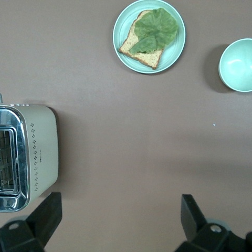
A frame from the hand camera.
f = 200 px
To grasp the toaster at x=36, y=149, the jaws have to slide left.
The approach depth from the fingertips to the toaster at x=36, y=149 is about 325 mm.
